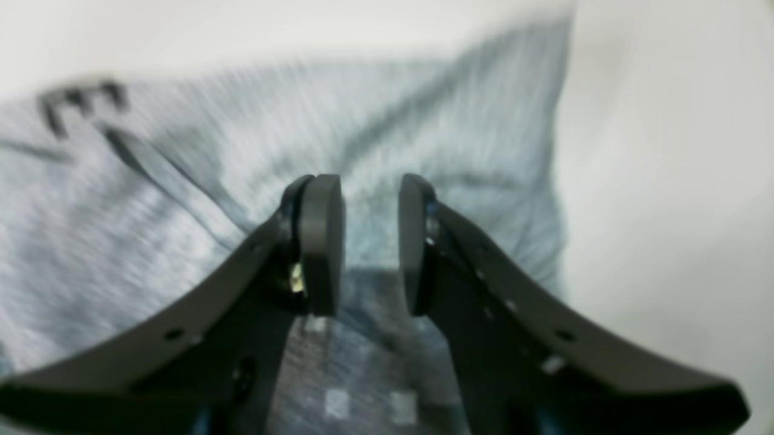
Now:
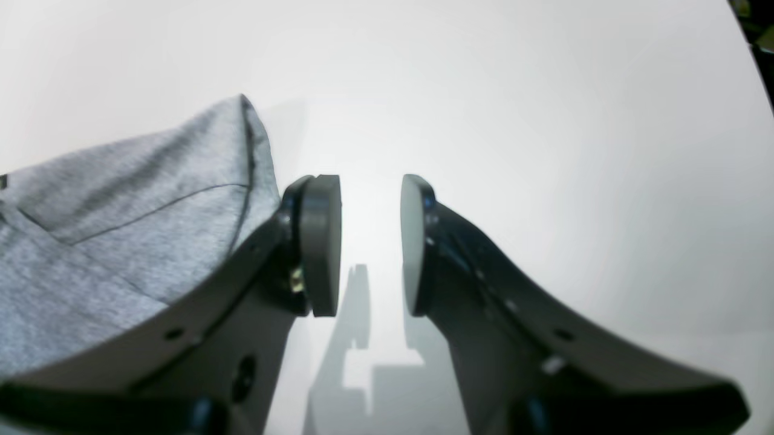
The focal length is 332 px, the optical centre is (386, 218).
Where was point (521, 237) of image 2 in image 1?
[699, 282]
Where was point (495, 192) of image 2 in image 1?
[677, 209]
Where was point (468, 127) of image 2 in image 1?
[657, 96]
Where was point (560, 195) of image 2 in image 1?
[769, 227]
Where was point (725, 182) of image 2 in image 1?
out of view
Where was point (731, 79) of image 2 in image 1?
out of view
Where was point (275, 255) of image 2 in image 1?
on the gripper
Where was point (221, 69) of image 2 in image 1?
out of view
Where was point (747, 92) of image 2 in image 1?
out of view
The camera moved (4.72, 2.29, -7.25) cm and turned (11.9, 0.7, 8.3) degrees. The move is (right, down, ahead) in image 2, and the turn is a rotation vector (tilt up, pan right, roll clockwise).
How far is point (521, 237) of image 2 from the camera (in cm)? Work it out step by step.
In image 1: (699, 282)
Lens distortion: small
Corrected for the turn = (699, 282) rotated by (-11.9, -0.7, -8.3) degrees = (718, 307)
Parallax in x = 718 - 521 = 197 px
Pixels from centre = 718 - 386 = 332 px
Depth = (focal length * move right - pixels from centre * move ahead) / parallax = (332 * 4.72 - 332 * (-7.25)) / 197 = (1567.04 - (-2407)) / 197 = 3974.04 / 197 = 20.2 cm
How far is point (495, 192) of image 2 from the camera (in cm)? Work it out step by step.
In image 1: (677, 209)
Lens distortion: small
Corrected for the turn = (677, 209) rotated by (-11.9, -0.7, -8.3) degrees = (671, 236)
Parallax in x = 671 - 495 = 176 px
Pixels from centre = 671 - 386 = 285 px
Depth = (focal length * move right - pixels from centre * move ahead) / parallax = (332 * 4.72 - 285 * (-7.25)) / 176 = (1567.04 - (-2066.25)) / 176 = 3633.29 / 176 = 20.6 cm
